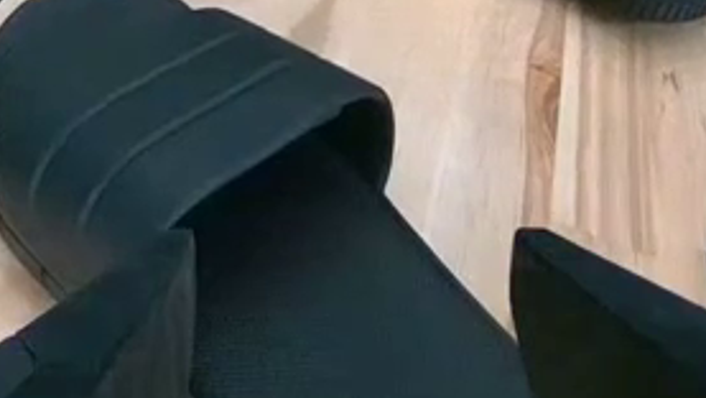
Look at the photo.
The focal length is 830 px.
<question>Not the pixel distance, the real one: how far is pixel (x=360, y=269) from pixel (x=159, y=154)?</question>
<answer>0.070 m</answer>
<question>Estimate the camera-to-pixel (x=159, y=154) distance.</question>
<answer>0.211 m</answer>
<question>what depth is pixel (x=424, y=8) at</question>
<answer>0.369 m</answer>
